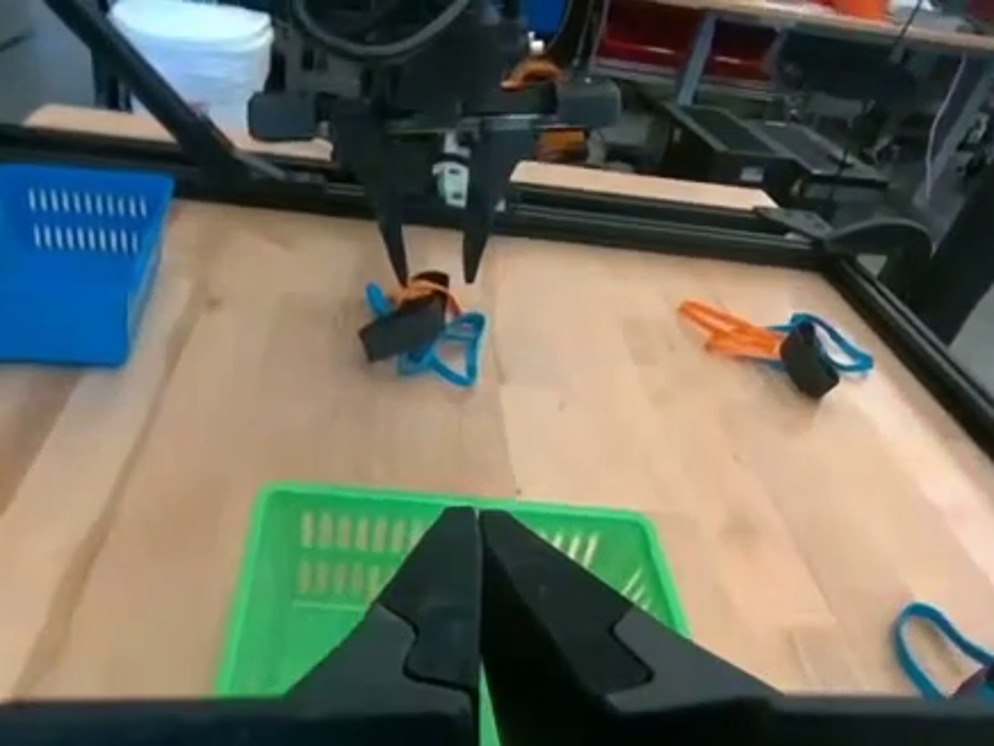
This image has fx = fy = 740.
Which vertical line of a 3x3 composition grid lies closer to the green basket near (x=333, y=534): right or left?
left
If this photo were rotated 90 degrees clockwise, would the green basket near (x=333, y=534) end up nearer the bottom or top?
top
